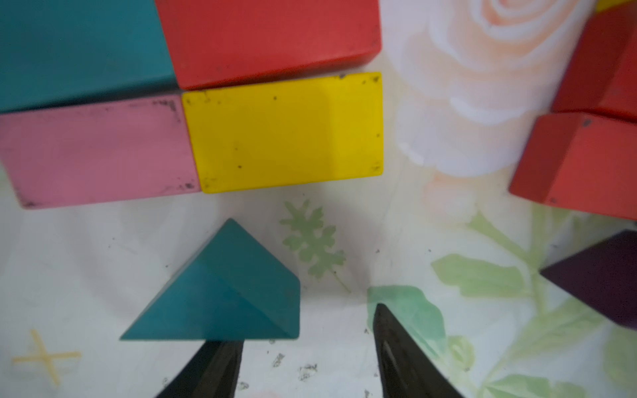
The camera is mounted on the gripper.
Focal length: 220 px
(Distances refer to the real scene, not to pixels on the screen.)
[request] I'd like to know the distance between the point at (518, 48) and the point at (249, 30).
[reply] Close to 9.2 centimetres.
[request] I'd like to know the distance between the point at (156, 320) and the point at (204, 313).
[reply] Close to 1.5 centimetres.
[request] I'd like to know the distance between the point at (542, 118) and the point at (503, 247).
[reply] Close to 5.1 centimetres.
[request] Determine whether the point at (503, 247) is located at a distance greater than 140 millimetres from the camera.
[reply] no
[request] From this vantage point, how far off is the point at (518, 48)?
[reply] I'd estimate 7.9 centimetres.
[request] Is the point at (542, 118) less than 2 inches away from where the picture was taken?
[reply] no
